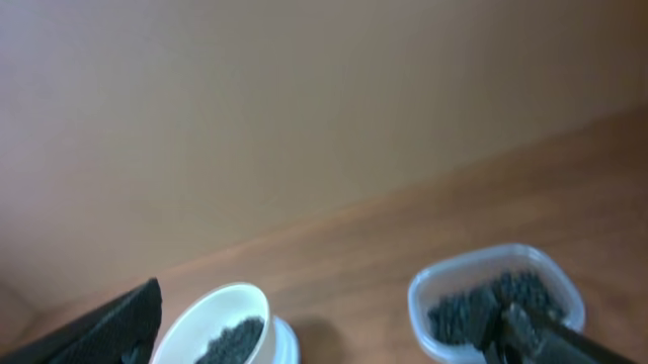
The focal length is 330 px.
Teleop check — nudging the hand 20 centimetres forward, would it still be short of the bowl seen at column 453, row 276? yes
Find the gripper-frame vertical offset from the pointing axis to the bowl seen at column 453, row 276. down 19.9 centimetres
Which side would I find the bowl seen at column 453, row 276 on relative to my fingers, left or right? right
